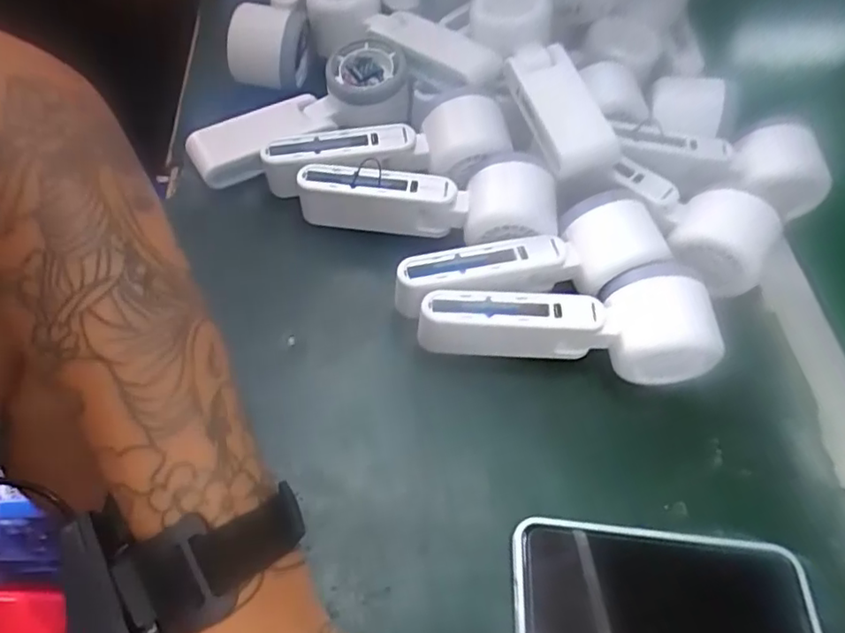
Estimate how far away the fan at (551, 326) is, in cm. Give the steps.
Endpoints: (416, 330), (720, 330)
Physical span ≈ 17.7 cm
Span in the image = 720 - 416 = 304 px
Focal length ≈ 610 px
Depth = focal length × physical span / span in the image = 610 × 17.7 / 304 = 35.5 cm
